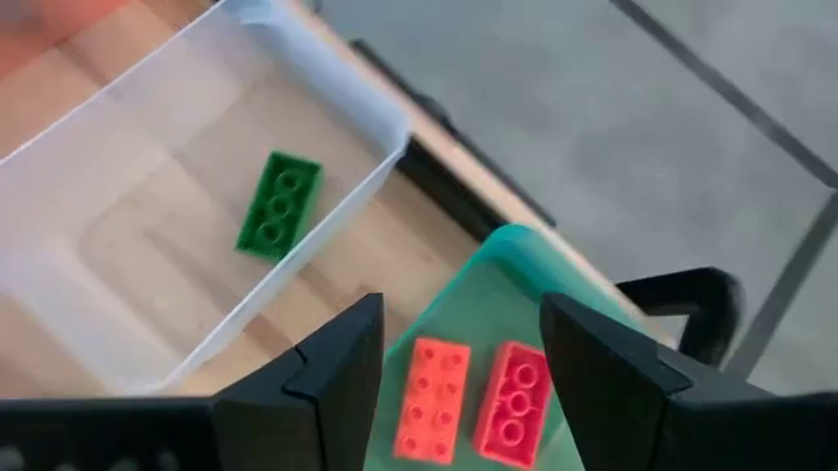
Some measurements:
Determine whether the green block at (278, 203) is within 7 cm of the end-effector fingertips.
no

